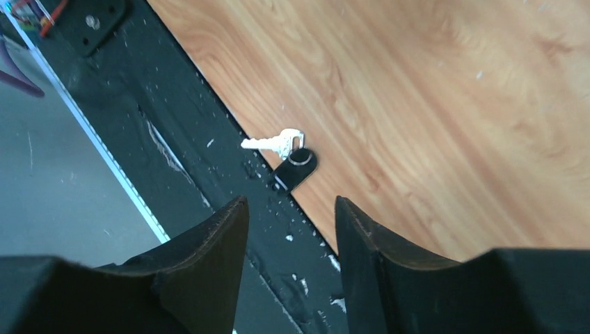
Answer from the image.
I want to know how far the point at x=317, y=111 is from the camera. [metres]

Somewhere near 0.235 m.

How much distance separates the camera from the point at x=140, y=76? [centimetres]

Maybe 27.0 cm.

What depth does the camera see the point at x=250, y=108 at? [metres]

About 0.249 m.

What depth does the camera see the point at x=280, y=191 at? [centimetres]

About 24.9 cm from the camera.

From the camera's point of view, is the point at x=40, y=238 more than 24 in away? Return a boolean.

False

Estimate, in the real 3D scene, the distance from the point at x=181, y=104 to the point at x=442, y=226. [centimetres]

23.5 cm

